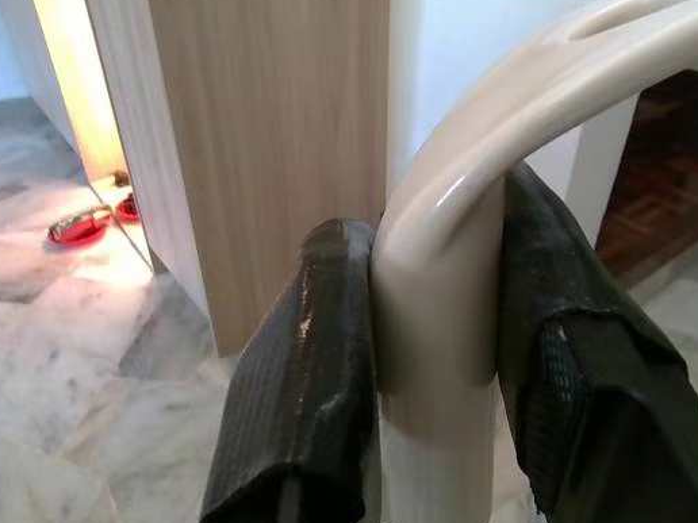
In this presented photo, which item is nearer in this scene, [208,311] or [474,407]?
[474,407]

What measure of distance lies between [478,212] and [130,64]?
1050 mm

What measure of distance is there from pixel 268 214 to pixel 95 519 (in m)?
0.595

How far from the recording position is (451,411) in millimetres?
85

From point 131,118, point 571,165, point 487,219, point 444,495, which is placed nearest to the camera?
point 487,219

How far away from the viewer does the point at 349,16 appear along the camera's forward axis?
3.195 feet

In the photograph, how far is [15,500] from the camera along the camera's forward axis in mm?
929

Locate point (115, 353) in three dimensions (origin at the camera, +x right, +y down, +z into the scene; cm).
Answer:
(-50.5, 19.8, 119.8)

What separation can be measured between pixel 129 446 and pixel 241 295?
34.3 cm

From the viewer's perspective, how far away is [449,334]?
7.5cm

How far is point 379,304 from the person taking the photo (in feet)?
0.248

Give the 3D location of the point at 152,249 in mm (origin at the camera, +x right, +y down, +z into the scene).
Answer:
(-495, -32, 1381)

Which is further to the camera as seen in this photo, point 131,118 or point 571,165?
point 131,118

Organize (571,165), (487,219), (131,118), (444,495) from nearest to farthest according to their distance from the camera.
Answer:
(487,219) → (444,495) → (571,165) → (131,118)

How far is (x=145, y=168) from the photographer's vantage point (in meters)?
1.144

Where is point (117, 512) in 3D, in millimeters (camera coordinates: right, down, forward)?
(-377, 409, 906)

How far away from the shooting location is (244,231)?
105.9 centimetres

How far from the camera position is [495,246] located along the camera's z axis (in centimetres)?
7.0

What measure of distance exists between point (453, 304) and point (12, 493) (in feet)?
3.637

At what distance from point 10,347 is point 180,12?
0.854 metres

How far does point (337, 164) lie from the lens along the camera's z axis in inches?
43.97

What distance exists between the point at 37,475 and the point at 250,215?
22.97 inches

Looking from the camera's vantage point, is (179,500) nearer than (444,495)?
No
